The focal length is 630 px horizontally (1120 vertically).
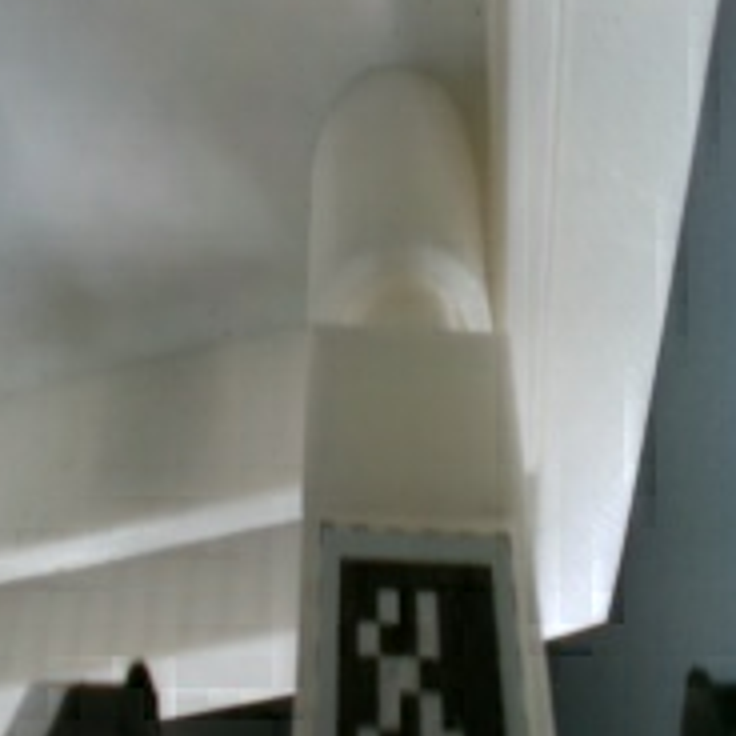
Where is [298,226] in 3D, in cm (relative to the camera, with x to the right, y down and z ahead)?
(-1.5, -1.7, 13.3)

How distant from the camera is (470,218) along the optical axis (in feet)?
0.37

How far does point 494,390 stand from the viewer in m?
0.10

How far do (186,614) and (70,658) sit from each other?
0.03 metres

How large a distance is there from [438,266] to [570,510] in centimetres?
5.2

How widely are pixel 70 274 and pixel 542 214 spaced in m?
0.10

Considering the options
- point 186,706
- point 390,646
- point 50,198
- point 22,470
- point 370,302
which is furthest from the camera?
point 186,706

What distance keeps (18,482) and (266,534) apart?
5.7cm

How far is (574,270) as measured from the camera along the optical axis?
0.10m

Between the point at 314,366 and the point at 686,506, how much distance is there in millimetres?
145

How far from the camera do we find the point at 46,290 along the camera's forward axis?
0.458 ft

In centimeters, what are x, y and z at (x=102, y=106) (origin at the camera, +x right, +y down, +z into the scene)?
(-4.9, -2.7, 11.9)

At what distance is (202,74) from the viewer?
0.382 feet

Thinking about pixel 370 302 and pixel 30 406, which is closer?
pixel 370 302

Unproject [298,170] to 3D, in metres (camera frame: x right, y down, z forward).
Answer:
(-0.014, -0.022, 0.126)

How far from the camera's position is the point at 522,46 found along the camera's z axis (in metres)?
0.09

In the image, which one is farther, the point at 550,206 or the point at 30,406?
the point at 30,406

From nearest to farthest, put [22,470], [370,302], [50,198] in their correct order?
1. [370,302]
2. [50,198]
3. [22,470]

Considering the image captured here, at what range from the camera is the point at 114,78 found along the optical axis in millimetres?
116

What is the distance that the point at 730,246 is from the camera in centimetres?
14.3

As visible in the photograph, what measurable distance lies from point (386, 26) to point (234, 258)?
0.04 m

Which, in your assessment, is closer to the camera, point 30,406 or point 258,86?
point 258,86

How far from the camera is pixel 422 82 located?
11.6 centimetres
